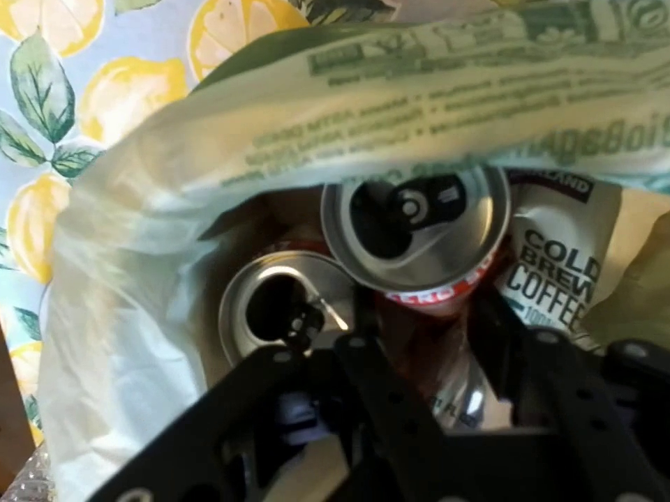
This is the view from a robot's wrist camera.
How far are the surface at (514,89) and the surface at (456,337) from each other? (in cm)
around 8.7 centimeters
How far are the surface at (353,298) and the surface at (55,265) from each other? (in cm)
around 8.0 centimeters
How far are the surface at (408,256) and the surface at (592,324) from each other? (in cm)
around 21.4 centimeters
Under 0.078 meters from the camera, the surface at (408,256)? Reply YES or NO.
NO
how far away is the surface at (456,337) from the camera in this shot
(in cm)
around 16.2 centimeters
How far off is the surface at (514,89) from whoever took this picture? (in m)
around 0.097 meters
